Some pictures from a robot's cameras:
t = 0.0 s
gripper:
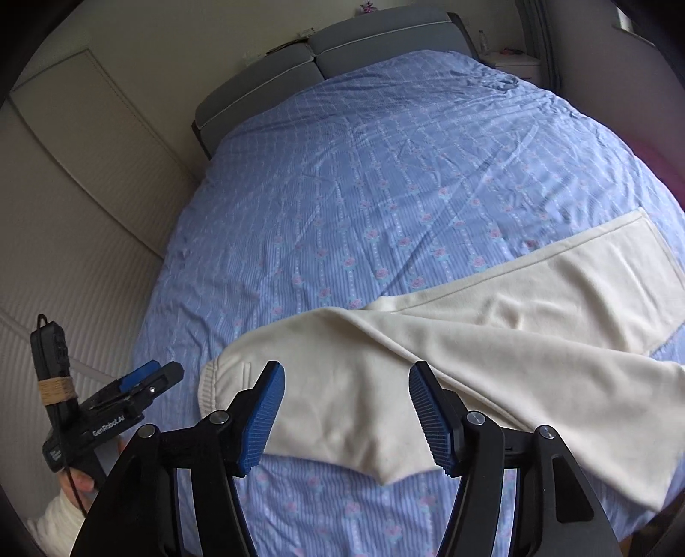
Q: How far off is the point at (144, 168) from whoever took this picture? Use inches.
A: 52.7 inches
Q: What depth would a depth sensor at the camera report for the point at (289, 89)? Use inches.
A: 45.0 inches
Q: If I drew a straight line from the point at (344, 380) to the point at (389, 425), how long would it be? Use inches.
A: 3.3 inches
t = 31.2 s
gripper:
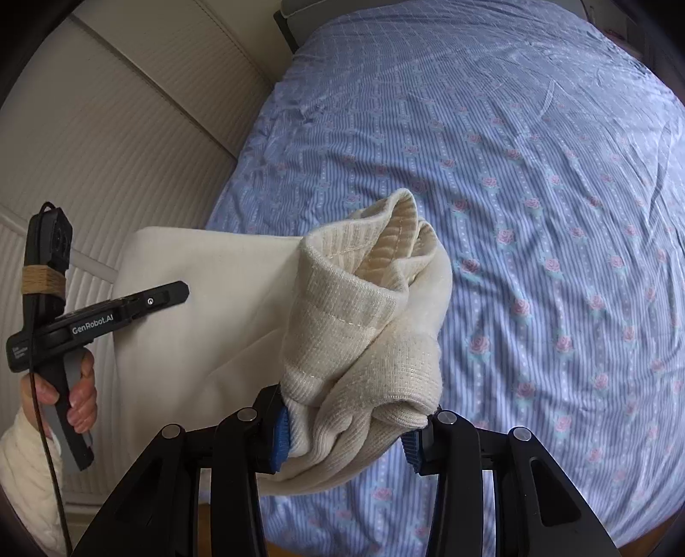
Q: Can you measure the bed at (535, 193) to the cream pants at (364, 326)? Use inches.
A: 12.9 inches
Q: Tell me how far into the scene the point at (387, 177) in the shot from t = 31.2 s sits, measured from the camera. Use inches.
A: 14.2 inches
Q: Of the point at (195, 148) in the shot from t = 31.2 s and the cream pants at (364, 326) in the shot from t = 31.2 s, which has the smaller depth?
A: the cream pants at (364, 326) in the shot from t = 31.2 s
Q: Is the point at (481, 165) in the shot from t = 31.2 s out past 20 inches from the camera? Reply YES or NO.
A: NO
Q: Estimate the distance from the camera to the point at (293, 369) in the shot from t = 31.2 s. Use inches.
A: 3.4 inches
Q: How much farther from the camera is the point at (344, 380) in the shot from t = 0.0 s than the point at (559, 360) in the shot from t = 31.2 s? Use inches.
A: 5.3 inches
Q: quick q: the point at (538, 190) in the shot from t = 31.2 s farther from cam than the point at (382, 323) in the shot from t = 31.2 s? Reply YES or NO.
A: YES
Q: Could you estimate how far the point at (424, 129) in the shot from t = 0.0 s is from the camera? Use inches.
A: 23.2 inches
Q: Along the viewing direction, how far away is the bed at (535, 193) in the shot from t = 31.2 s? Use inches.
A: 10.2 inches
